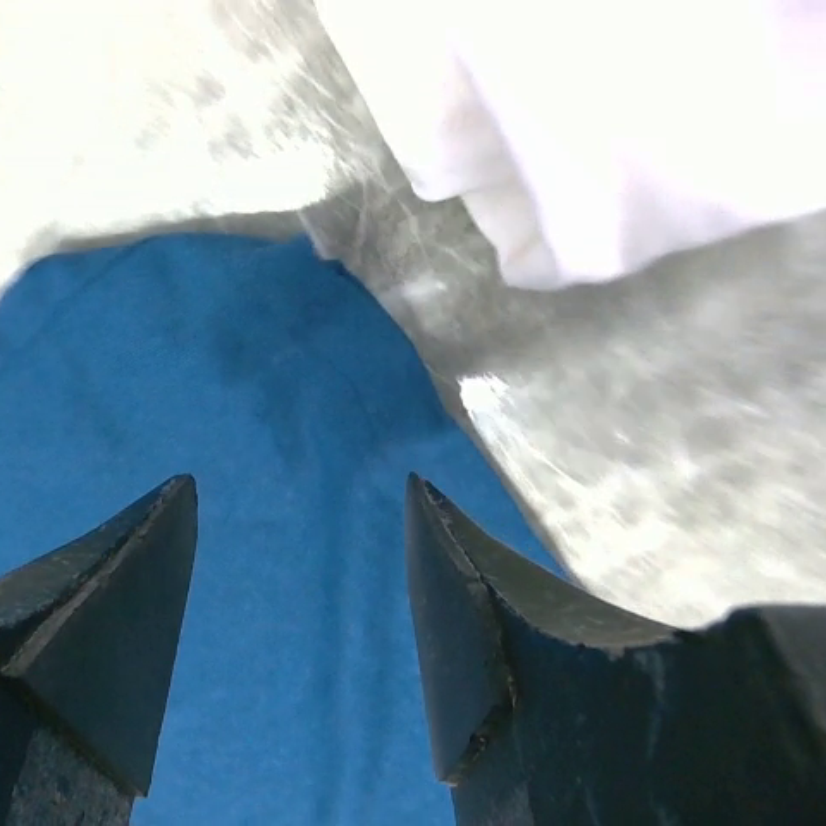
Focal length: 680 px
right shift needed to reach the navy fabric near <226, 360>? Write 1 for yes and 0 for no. 0
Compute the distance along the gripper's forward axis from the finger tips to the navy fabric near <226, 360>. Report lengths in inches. roughly 1.5 in
